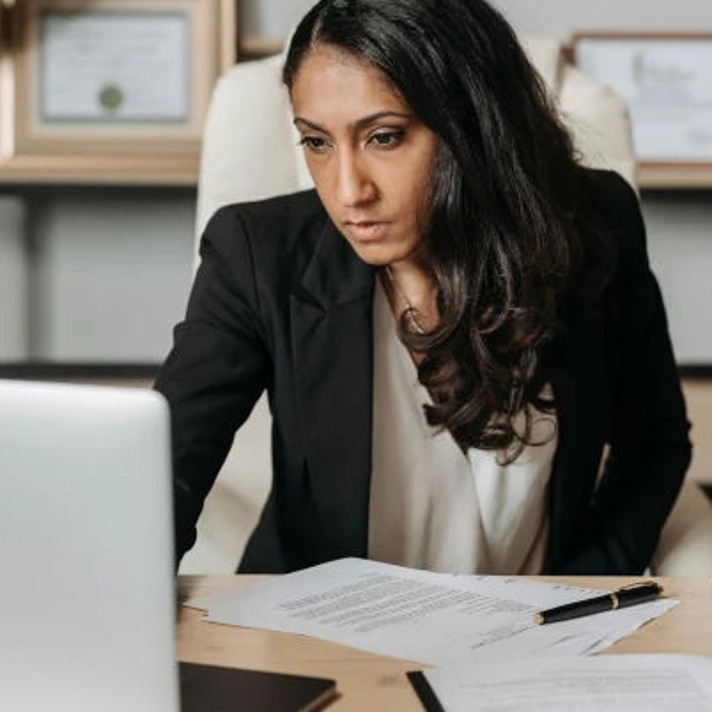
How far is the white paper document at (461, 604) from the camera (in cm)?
106.3
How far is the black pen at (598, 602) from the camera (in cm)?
108.6
